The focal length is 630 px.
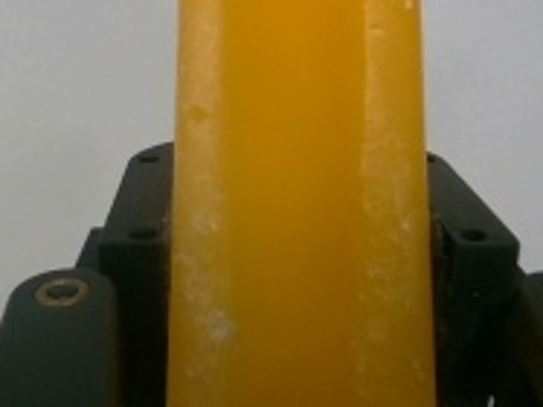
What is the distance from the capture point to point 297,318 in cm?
7.5

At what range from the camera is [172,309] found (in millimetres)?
78

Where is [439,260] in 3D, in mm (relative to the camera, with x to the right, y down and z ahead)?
(22, 7, 83)

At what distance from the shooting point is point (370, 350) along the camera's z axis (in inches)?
2.95

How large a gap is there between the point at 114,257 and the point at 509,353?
5.2cm

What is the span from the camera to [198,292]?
0.077 m

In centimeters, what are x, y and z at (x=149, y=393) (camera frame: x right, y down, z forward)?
(-1.6, 2.6, 8.4)

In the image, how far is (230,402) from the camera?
7.3 centimetres

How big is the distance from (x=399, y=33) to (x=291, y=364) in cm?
4.5

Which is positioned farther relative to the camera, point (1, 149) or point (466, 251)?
point (1, 149)

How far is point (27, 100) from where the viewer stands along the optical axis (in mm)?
203

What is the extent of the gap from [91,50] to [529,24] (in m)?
0.159

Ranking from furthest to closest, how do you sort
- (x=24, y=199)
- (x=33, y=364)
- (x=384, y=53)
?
(x=24, y=199), (x=384, y=53), (x=33, y=364)

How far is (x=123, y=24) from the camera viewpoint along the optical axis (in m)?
0.214

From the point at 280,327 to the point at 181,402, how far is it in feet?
0.049

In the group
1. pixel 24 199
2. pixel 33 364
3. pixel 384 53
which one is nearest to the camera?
pixel 33 364

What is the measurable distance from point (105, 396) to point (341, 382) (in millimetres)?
28

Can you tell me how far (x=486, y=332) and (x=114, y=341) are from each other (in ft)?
0.155

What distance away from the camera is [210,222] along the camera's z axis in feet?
0.257

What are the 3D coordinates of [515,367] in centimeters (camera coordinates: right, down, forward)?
(3.0, 2.0, 7.8)

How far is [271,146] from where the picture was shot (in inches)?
3.13

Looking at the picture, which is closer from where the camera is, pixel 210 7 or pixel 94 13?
pixel 210 7
